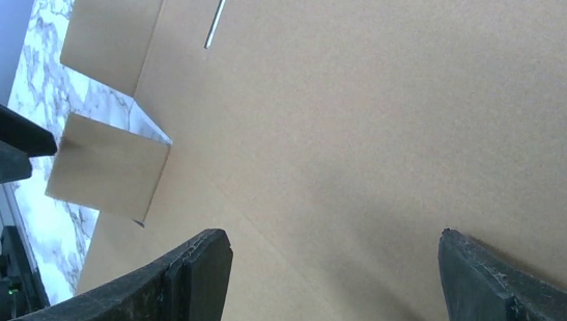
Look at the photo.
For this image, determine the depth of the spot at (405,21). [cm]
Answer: 17.1cm.
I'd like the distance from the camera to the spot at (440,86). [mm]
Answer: 157mm, roughly.
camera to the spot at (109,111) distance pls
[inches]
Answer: Depth: 14.5in.
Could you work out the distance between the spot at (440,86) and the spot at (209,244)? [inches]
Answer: Looks like 3.7in.
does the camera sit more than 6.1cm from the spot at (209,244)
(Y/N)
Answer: Y
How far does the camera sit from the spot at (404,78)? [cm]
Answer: Looks like 16.8cm.
